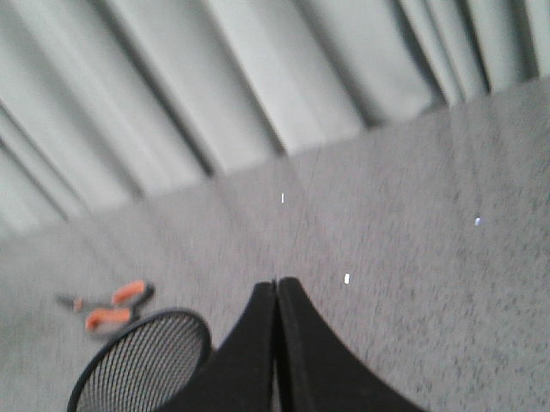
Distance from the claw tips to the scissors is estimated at 16.1 in.
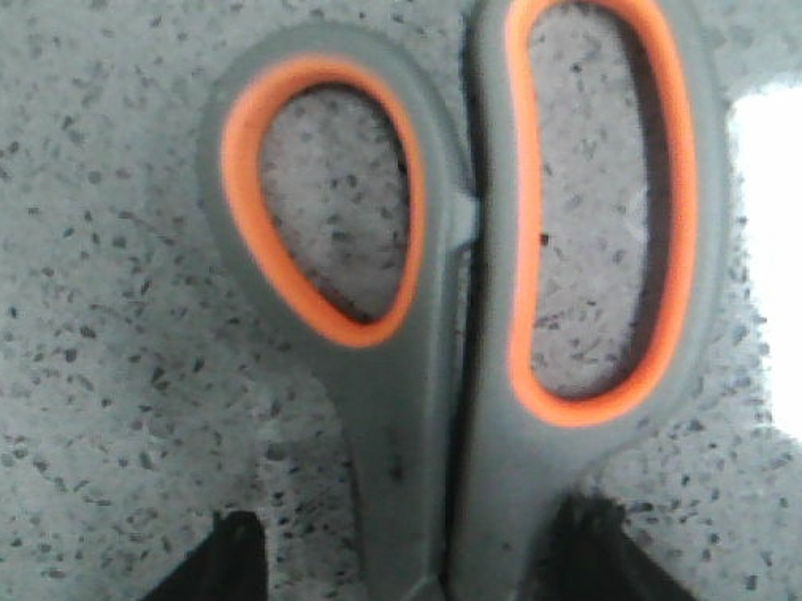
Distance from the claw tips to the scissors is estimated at 0.5 in.
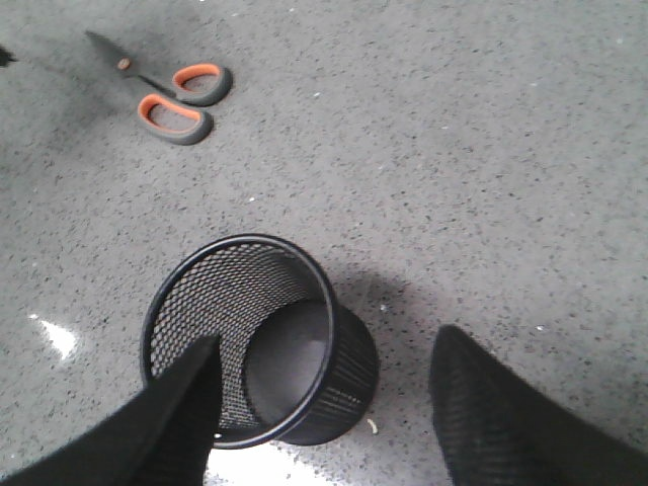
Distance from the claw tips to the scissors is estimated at 14.1 in.
